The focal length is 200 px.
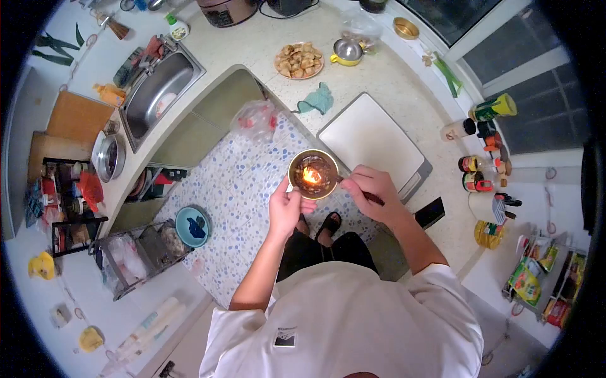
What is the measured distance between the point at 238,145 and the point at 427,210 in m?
1.371

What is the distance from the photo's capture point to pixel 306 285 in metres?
0.423

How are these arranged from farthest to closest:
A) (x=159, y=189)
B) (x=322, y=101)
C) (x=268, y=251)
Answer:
(x=159, y=189), (x=322, y=101), (x=268, y=251)

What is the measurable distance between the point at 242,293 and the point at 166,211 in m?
1.571

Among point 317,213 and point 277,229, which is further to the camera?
point 317,213

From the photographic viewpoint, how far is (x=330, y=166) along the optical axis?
473 mm

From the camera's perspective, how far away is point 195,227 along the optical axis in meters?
1.460

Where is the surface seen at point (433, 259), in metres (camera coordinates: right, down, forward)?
(0.289, 0.159, 0.317)

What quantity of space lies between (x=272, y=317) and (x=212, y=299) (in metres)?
1.552

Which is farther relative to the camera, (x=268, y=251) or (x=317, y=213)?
(x=317, y=213)

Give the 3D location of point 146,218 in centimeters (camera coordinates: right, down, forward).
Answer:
(-130.5, 29.3, 130.0)

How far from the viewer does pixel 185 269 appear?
1417 millimetres

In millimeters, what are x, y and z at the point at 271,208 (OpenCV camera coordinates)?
(-57, 52, 424)

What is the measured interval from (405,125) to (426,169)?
8.02 inches

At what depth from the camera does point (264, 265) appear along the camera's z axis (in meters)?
0.389

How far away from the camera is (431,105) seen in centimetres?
64.0

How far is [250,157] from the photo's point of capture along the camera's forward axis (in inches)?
58.28

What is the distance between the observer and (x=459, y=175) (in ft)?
2.189

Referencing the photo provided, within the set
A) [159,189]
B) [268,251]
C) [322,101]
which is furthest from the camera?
[159,189]

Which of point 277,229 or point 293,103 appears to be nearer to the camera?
point 277,229

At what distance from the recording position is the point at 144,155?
2.385 ft

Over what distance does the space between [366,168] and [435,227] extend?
65.7cm

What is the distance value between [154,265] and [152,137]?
1001mm
